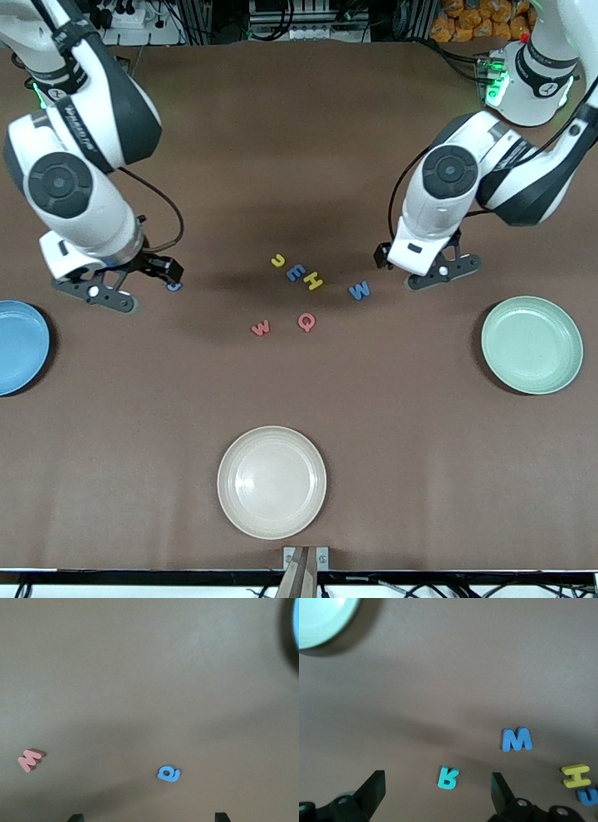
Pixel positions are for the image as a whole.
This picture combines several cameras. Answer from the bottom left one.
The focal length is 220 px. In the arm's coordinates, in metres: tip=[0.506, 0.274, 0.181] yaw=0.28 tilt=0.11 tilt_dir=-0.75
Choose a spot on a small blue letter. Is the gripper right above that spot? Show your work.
Small blue letter: pixel (168, 773)
Where the gripper would land: (150, 749)
Error right in the image ~ 0.030 m
Error up in the image ~ -0.041 m
Image right, in the arm's axes = (cos(yaw), sin(yaw)) = (cos(0.28), sin(0.28)) = (0.961, 0.276)
Image up, in the arm's axes = (-sin(yaw), cos(yaw)) = (-0.276, 0.961)
Move = error right * image right + error up * image up = 0.030 * (0.961, 0.276) + (-0.041) * (-0.276, 0.961) = (0.040, -0.031) m
Target = tip + move = (0.506, 0.274) + (0.040, -0.031) = (0.546, 0.243) m
Distance to move = sqrt(0.040**2 + (-0.031)**2) = 0.051 m
Lined up (within 0.02 m)? 0.051 >= 0.02, so no
